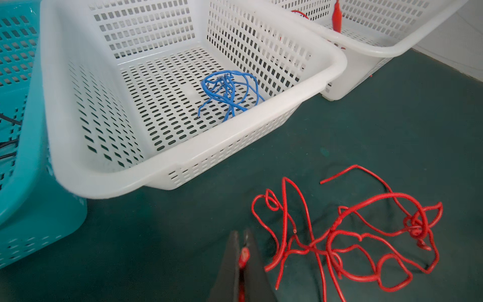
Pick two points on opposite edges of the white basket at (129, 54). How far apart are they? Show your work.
True size ~ 20.5 cm
Edges: (45, 99), (307, 99)
Apparent size = 307 - 45 = 262 px
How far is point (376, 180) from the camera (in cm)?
21.3
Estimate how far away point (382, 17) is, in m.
0.391
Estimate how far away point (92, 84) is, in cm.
19.6
